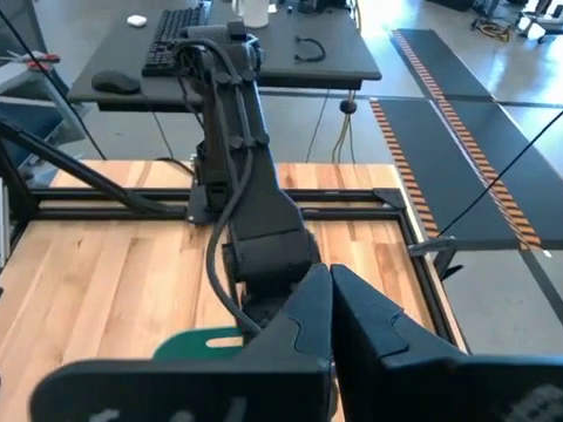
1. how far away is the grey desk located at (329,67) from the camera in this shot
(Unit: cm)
Around 96.8 centimeters
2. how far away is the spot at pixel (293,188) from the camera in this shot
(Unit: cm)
Around 84.3 centimeters
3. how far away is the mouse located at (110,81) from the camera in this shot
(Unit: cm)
Around 95.9 centimeters
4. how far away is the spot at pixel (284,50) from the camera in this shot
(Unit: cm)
Around 100.7 centimeters
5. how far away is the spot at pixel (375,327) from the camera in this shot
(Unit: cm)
Around 6.8 centimeters
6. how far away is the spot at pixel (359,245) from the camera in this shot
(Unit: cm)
Around 74.3 centimeters
